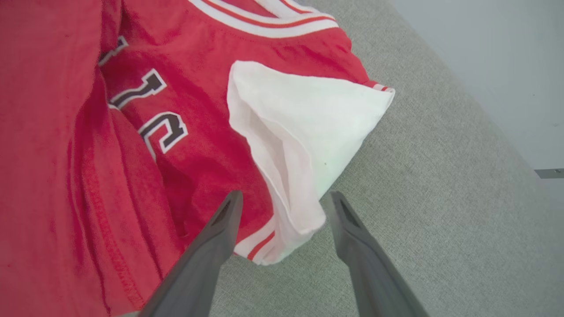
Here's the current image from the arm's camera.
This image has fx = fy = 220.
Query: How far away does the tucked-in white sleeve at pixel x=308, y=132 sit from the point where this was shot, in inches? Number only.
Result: 5.3
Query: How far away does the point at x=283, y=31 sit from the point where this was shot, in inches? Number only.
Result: 6.2
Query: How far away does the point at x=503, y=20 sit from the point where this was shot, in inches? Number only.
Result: 9.9
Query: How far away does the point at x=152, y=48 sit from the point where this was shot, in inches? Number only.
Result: 5.2
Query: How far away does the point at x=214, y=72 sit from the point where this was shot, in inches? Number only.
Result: 5.6
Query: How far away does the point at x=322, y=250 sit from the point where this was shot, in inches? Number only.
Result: 6.2
